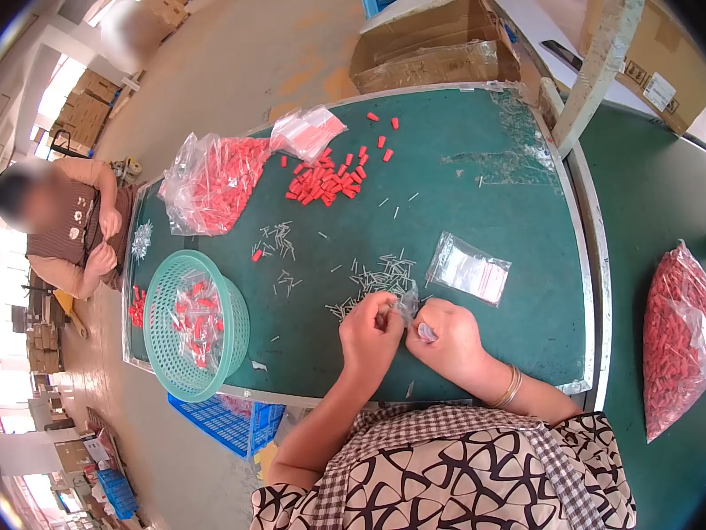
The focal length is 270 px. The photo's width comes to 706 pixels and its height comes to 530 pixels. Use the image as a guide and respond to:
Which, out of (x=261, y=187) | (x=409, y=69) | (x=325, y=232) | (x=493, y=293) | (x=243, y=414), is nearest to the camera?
(x=493, y=293)

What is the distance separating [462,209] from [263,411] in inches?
42.17

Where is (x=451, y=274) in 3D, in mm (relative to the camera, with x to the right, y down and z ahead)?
(141, 13, 372)

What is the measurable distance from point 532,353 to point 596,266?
0.607 feet

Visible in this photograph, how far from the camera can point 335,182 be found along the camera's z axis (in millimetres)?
456

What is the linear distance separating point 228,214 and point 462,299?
1.505 ft

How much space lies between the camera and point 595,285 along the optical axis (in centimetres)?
30.4

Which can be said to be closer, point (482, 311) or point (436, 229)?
point (482, 311)

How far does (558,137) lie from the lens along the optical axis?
341 millimetres

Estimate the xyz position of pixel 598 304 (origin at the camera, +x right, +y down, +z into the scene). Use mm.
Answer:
(392, 57, 296)

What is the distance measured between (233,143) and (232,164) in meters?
0.062

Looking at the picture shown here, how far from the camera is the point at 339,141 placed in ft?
1.563

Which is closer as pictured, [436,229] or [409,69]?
[436,229]

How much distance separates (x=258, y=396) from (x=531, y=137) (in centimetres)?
69.5

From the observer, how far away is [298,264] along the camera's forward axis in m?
0.459

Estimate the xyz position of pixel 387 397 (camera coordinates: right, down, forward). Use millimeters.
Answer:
(53, 200, 376)

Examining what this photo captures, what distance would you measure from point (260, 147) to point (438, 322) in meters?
0.488

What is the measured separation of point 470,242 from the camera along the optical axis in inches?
14.83

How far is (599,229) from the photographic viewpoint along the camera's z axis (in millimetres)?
304

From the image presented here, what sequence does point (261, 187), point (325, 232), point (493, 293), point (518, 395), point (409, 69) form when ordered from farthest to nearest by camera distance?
point (409, 69) → point (261, 187) → point (325, 232) → point (493, 293) → point (518, 395)

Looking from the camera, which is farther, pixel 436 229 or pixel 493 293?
pixel 436 229

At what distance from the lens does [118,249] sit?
0.693m

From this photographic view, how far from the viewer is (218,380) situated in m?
0.362
